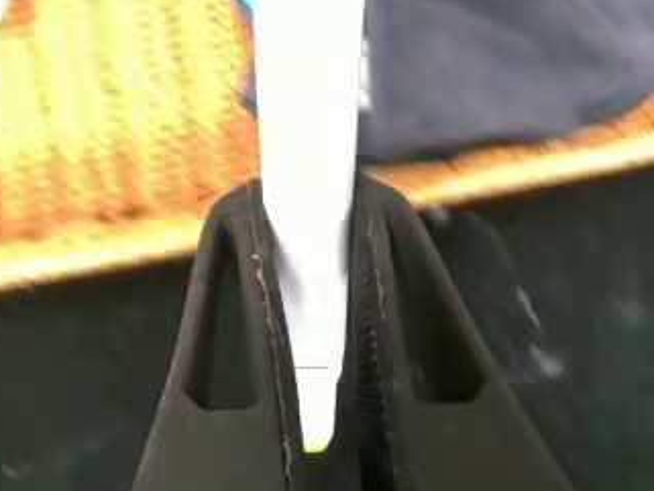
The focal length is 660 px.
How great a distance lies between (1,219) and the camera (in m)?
0.258

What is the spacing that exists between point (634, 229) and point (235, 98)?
19.1cm

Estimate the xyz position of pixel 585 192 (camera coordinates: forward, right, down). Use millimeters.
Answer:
(311, 115, -24)

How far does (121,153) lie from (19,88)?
4.9cm

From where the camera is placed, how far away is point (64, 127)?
0.258m

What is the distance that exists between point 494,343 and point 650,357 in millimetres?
77

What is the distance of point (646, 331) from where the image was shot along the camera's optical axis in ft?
1.066

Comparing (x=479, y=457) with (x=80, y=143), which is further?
(x=80, y=143)

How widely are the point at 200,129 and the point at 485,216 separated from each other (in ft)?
0.434

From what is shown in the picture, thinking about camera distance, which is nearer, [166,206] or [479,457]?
[479,457]

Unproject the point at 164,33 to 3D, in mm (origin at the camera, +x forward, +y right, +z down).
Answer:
(260, -67, -86)

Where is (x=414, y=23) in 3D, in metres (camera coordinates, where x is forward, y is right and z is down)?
(0.230, 0.030, -0.077)

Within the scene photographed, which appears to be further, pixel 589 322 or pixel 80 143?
pixel 589 322

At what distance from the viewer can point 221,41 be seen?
265 millimetres

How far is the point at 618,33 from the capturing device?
23.4cm

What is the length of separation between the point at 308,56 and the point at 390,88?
0.470 ft

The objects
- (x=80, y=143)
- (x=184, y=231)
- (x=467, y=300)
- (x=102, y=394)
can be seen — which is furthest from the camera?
(x=467, y=300)

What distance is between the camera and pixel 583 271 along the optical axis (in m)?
0.316

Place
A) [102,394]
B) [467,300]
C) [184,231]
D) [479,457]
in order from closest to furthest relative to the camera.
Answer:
[479,457] → [184,231] → [102,394] → [467,300]

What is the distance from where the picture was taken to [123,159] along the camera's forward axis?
0.867 ft

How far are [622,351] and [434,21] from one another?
0.609 ft

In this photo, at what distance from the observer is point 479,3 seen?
0.238 metres

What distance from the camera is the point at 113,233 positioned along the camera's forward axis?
0.877ft
